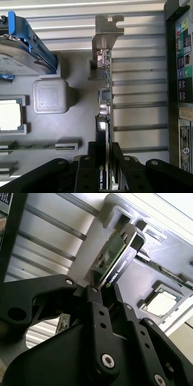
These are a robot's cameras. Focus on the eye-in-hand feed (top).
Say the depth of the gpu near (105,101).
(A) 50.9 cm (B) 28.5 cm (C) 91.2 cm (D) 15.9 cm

D

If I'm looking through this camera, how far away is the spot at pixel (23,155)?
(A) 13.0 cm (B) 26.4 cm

B

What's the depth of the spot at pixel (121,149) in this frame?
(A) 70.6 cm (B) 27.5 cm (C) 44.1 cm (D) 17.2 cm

B

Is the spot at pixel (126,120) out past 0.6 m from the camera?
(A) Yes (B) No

B

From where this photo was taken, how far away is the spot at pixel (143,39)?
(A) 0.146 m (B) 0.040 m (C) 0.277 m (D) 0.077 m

C

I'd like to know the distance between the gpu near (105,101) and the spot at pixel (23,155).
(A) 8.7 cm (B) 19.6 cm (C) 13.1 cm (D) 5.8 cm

B

